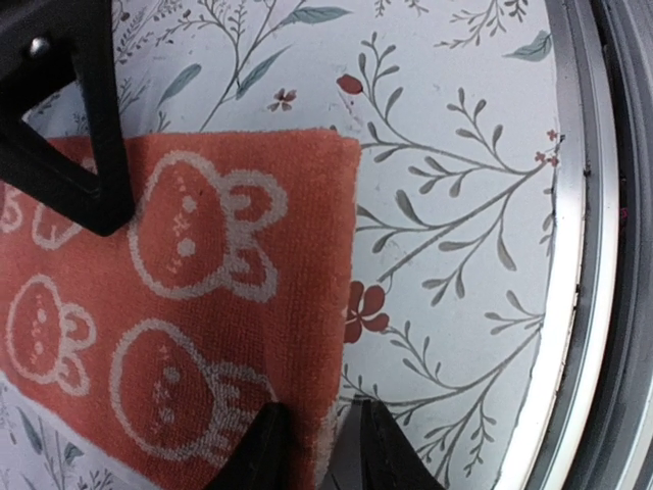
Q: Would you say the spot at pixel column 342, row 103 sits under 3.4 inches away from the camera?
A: No.
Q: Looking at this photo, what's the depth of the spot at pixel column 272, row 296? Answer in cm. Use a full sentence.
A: Seen from the camera, the spot at pixel column 272, row 296 lies at a depth of 9.8 centimetres.
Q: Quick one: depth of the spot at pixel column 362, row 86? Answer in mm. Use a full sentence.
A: The camera is separated from the spot at pixel column 362, row 86 by 117 millimetres.
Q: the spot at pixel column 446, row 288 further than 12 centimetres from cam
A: No.
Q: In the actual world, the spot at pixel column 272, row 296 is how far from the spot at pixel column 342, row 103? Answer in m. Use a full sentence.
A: The distance from the spot at pixel column 272, row 296 to the spot at pixel column 342, row 103 is 0.071 metres.
